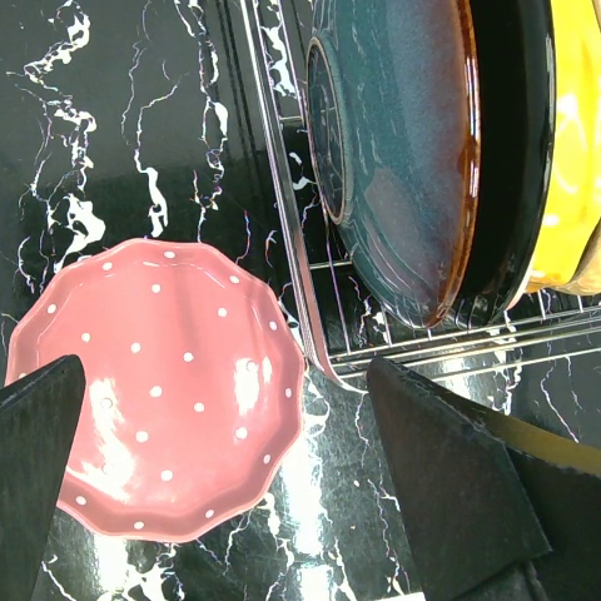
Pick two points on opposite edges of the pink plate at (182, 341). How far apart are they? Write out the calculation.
Physical size ~ 19.3 cm
Edges: (105, 253), (220, 523)
Size in pixels = sqrt((220 - 105)**2 + (523 - 253)**2) = 293 px
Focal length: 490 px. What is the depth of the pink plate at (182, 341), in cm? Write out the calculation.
Distance = focal length * physical size / size in pixels = 490 * 19.3 / 293 = 32.3 cm
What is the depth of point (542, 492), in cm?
6.8
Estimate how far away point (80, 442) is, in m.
0.324
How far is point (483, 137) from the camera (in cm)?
16.0
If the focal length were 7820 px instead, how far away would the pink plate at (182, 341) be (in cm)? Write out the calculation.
Distance = focal length * physical size / size in pixels = 7820 * 19.3 / 293 = 515.1 cm
